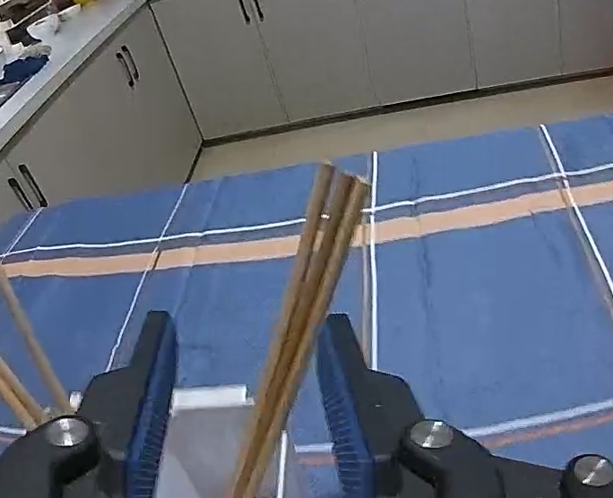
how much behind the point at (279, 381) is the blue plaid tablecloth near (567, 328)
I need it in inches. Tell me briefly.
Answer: 4.4 in, approximately.
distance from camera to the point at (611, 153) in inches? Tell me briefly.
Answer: Somewhere near 18.9 in.
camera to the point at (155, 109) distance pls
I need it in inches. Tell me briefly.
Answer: Estimated at 76.6 in.
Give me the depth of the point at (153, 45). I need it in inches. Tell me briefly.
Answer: 77.6 in, roughly.
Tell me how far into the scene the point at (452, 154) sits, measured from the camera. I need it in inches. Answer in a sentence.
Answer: It's 21.5 in away.
